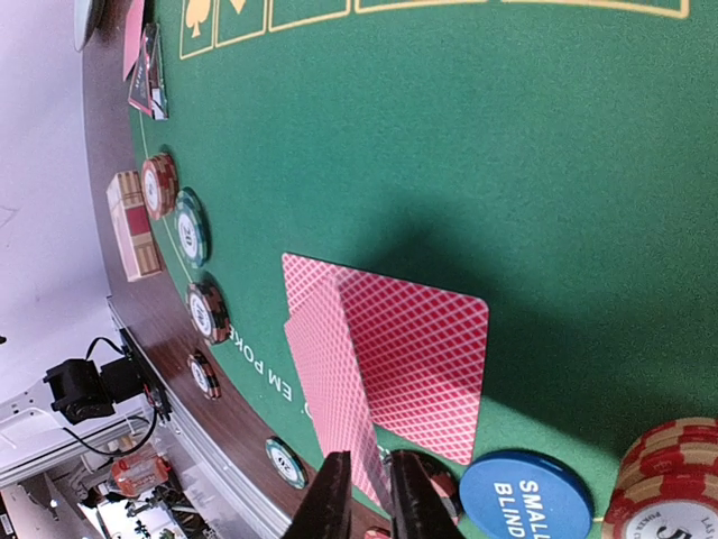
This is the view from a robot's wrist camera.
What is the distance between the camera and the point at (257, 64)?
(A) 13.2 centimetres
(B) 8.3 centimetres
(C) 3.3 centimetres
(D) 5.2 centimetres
A
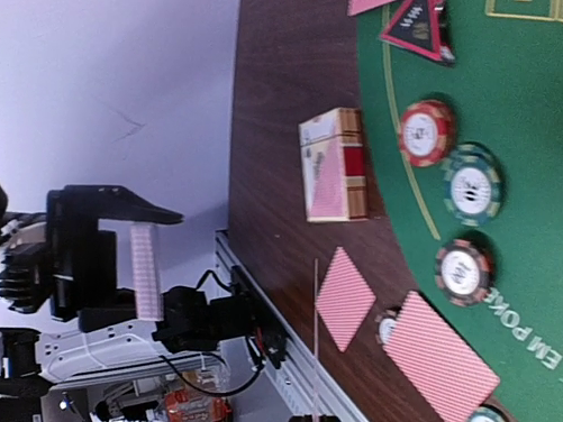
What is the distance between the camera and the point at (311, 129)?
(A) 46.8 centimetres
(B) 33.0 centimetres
B
